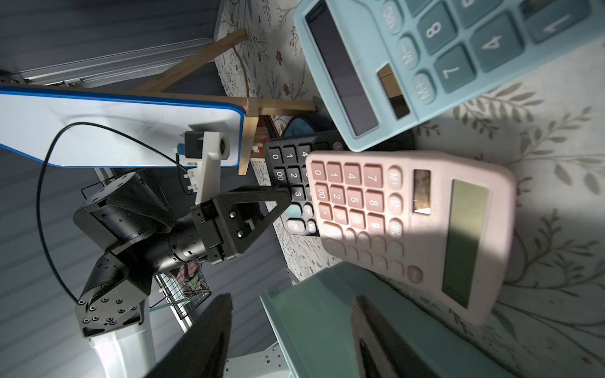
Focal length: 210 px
In a Cartesian frame with y pointing up over the image, would subtracting the y of the black calculator at pixel (288,163) from the y of the teal calculator at pixel (425,55) give a positive or negative number?
=> Positive
To shift a zoomed-in viewing window from the pink calculator at pixel (409,225) over to the black calculator at pixel (288,163), would the window move left or right?
=> Left
Turn the image upside down: which of the pink calculator at pixel (409,225) or the black calculator at pixel (288,163) would now appear higher?
=> The pink calculator
If the teal calculator at pixel (425,55) slid straight away from the gripper, which way would it move across this image, left or right?
=> Right
If x-coordinates increased from the right edge toward the left edge, would the black calculator at pixel (288,163) have a higher x-coordinate than the pink calculator at pixel (409,225)?
=> Yes
Does `assert z(the teal calculator at pixel (425,55)) >= z(the black calculator at pixel (288,163))` pass, with z the distance along the camera's optical axis?
=> No
